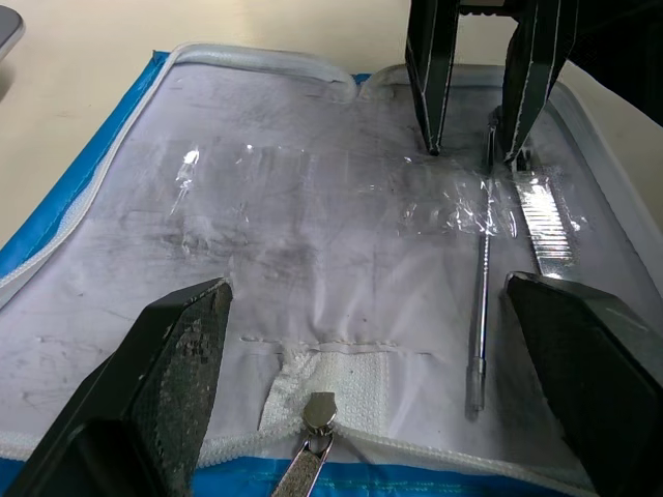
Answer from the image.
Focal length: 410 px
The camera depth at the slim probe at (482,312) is 9.9 cm.
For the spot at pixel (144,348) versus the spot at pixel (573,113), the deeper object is the spot at pixel (573,113).
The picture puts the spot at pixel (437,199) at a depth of 12.4 cm.
